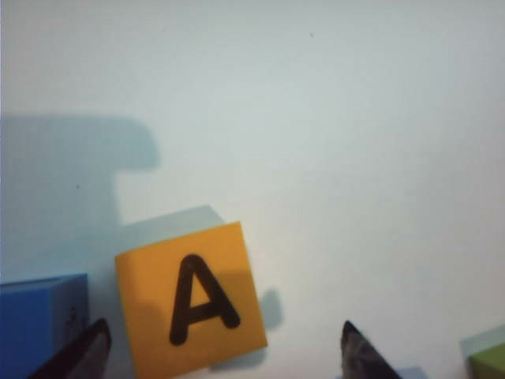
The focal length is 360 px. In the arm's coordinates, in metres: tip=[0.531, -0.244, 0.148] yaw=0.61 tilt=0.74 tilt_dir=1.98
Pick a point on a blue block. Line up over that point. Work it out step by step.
Blue block: at (42, 325)
Going straight down, the gripper lands at: (213, 313)
Offset right in the image: about -0.059 m
Offset up in the image: about -0.004 m
Image right, in the arm's axes = (cos(yaw), sin(yaw)) = (cos(0.61), sin(0.61)) = (0.820, 0.573)
Image up, in the arm's axes = (-sin(yaw), cos(yaw)) = (-0.573, 0.820)
Move = offset right * image right + offset up * image up = -0.059 * (0.820, 0.573) + (-0.004) * (-0.573, 0.820) = (-0.046, -0.037) m
New position = tip + move = (0.531, -0.244) + (-0.046, -0.037) = (0.485, -0.281) m
Length of the move = sqrt((-0.046)^2 + (-0.037)^2) = 0.059 m
Lined up to begin with (within 0.02 m)? 0.059 >= 0.02, so no
